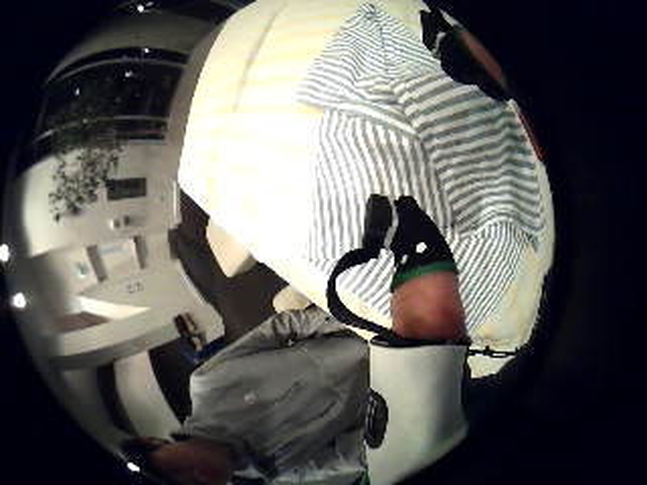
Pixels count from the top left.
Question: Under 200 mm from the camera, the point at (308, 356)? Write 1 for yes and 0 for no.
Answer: 0

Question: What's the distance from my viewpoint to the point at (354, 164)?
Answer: 172 mm

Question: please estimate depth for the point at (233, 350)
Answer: 383 mm

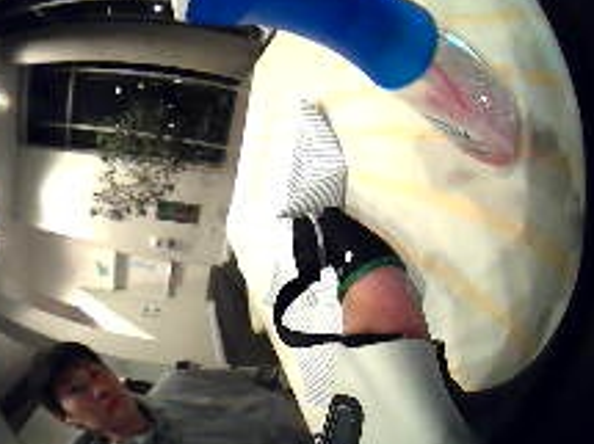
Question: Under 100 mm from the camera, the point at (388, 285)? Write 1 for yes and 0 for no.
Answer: 0

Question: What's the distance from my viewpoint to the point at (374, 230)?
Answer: 304 mm

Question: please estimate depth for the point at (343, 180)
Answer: 360 mm

